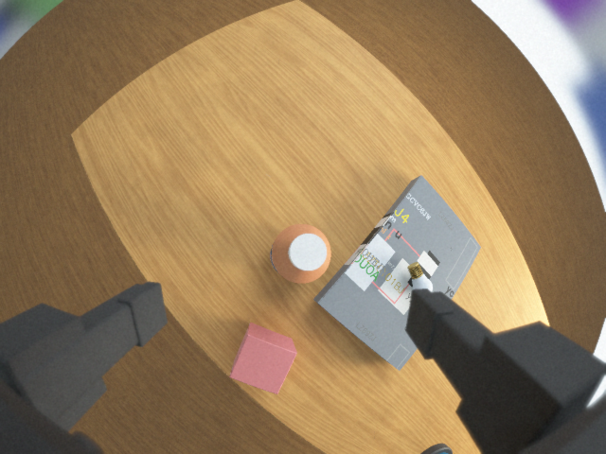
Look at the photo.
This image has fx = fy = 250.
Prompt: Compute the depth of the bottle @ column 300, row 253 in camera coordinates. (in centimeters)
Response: 20

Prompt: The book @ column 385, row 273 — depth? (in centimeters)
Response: 31

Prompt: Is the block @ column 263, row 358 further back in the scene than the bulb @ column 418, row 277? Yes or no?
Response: no

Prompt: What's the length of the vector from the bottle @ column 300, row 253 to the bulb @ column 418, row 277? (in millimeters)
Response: 178

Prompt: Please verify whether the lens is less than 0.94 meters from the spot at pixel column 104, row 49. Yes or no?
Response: no

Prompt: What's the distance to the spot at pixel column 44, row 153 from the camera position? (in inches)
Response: 42

